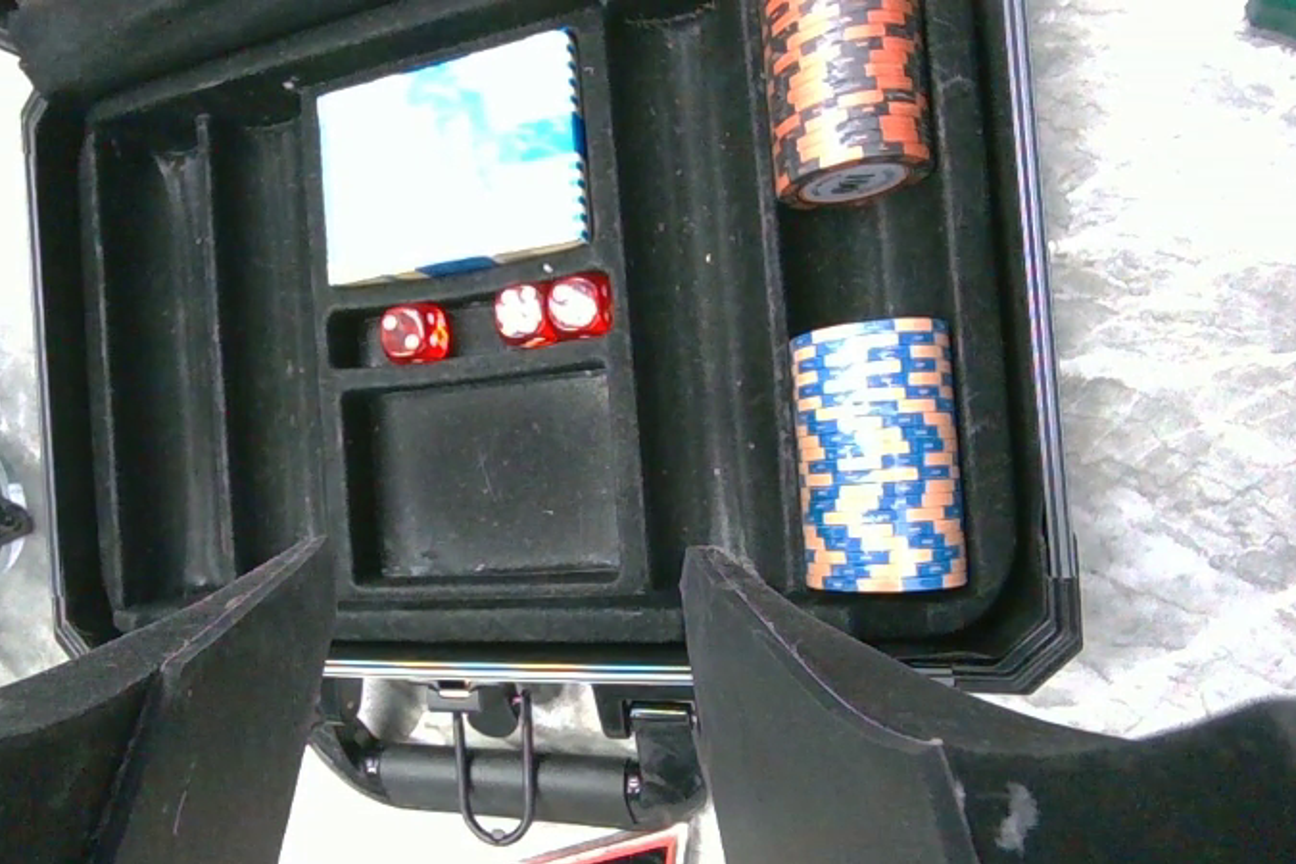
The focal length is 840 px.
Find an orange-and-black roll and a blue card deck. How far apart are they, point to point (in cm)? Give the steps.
Orange-and-black roll: pixel (853, 96), depth ~ 20.4 cm
Blue card deck: pixel (448, 154), depth ~ 26.1 cm
Difference across the image ~ 10.6 cm
Depth difference = 26.1 - 20.4 = 5.7 cm
Straight-line distance = sqrt(difference across the image**2 + depth difference**2) = sqrt(10.6**2 + 5.7**2) = 12.0 cm
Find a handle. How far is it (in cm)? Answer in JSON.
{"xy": [505, 778], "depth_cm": 26.8}
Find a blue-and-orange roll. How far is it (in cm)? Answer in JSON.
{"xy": [876, 452], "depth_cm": 20.3}
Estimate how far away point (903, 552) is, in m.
0.20
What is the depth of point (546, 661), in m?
0.23
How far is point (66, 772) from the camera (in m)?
0.07
